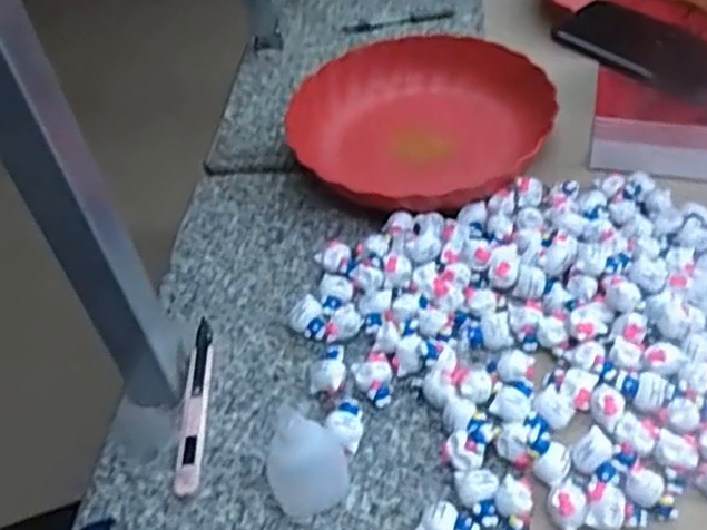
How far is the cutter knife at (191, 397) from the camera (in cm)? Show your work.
Opposite edges: (206, 321), (184, 498)
True size across the view ≈ 12.4 cm
Apparent size = √((206 - 184)² + (498 - 321)²) = 178 px
Focal length ≈ 760 px
Depth = focal length · true size / apparent size = 760 · 12.4 / 178 = 52.9 cm
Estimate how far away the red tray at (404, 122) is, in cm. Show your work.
Opposite edges: (284, 118), (556, 118)
True size across the view ≈ 25.7 cm
Apparent size = 556 - 284 = 272 px
Depth = focal length · true size / apparent size = 760 · 25.7 / 272 = 71.8 cm
